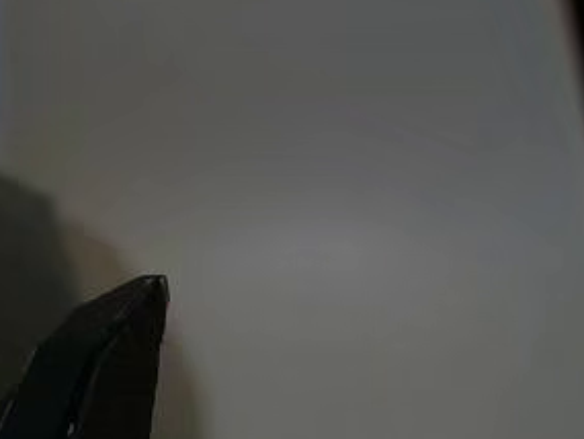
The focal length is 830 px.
### Tell me the distance between the camera and the point at <513, 33>. (in centimetres) Digits only.
44.6

### what depth is the point at <17, 124> at
(in centimetres) Digits only.
48.4

### Looking at this photo, what's the depth of the point at <550, 130> (centimetres)? Digits only.
46.9

### Tell me the distance from the viewpoint to the point at <103, 341>. (in centimetres) Digits only.
9.3

